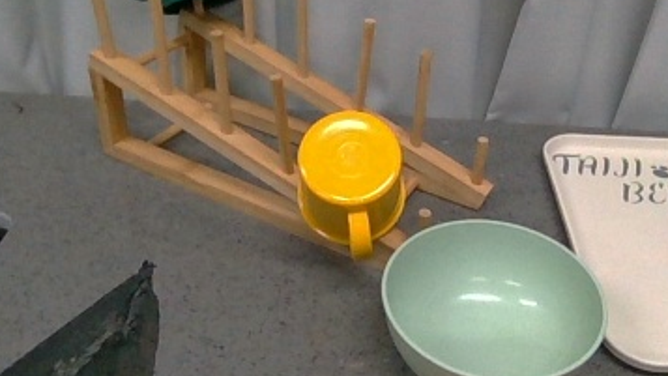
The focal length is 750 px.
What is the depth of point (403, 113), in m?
0.720
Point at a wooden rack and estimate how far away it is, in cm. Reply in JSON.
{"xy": [199, 107], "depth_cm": 57.9}
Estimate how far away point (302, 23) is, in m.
0.625
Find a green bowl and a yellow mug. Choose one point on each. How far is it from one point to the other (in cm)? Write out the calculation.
Green bowl: pixel (494, 313), depth ≈ 50.2 cm
Yellow mug: pixel (348, 156), depth ≈ 47.8 cm
Difference across the image ≈ 14.3 cm
Depth difference = 50.2 - 47.8 = 2.4 cm
Distance = sqrt(difference across the image^2 + depth difference^2) = sqrt(14.3^2 + 2.4^2) = 14.5 cm
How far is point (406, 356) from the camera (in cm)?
42.6
